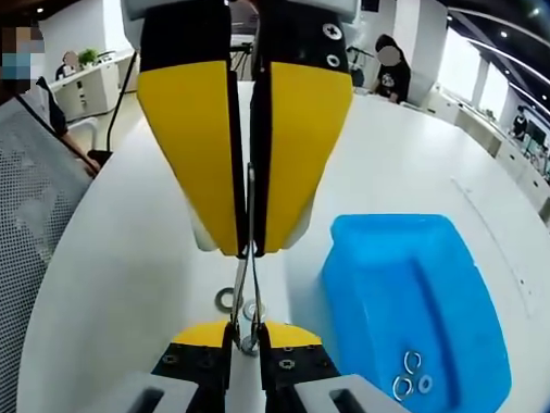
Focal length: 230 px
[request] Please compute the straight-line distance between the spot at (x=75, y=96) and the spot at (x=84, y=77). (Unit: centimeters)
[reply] 44.5
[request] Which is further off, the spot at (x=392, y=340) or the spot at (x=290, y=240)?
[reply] spot at (x=392, y=340)
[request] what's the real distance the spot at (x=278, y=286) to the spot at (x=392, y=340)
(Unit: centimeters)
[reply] 9.7
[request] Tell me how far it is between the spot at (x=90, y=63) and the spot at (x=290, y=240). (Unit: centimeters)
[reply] 398.9
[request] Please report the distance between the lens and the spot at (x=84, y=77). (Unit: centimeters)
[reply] 192.9
